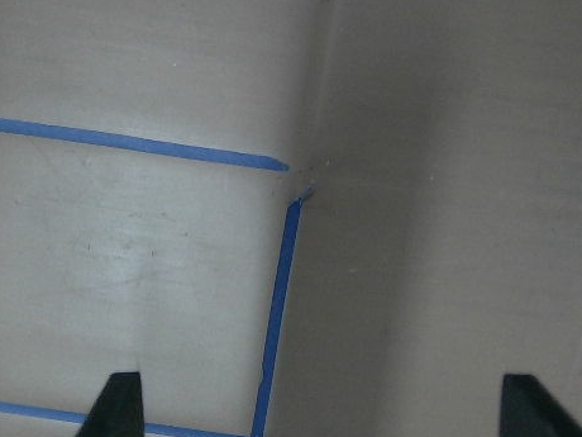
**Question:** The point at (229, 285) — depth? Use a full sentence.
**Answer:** Along the camera's viewing axis, the point at (229, 285) is 0.458 meters out.

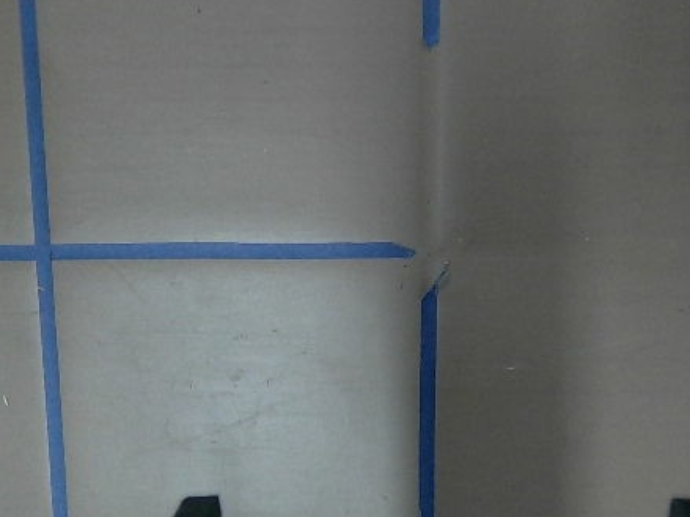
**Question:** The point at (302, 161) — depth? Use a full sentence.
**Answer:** Along the camera's viewing axis, the point at (302, 161) is 0.444 meters out.

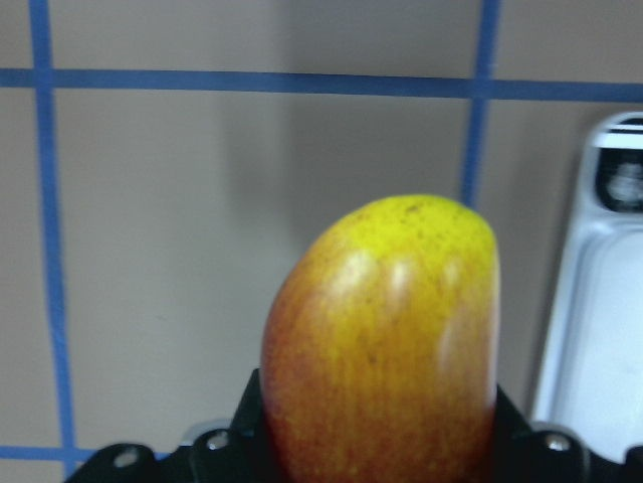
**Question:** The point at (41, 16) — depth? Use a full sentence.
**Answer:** Along the camera's viewing axis, the point at (41, 16) is 0.253 meters out.

